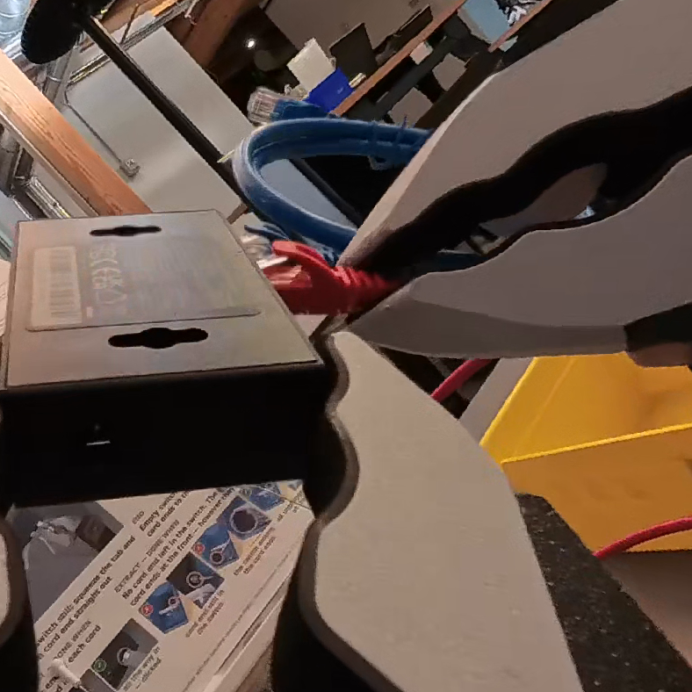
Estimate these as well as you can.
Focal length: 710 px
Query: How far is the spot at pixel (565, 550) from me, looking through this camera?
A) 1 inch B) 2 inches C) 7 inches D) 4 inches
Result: D) 4 inches
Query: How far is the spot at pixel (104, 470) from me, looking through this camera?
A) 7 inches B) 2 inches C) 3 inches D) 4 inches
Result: D) 4 inches
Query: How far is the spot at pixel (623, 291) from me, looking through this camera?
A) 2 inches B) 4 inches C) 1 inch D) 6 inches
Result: D) 6 inches
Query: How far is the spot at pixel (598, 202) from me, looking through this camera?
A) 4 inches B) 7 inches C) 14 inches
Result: B) 7 inches
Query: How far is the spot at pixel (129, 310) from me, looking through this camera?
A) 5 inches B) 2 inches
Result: A) 5 inches
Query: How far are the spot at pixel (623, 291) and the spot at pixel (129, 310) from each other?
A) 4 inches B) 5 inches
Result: A) 4 inches
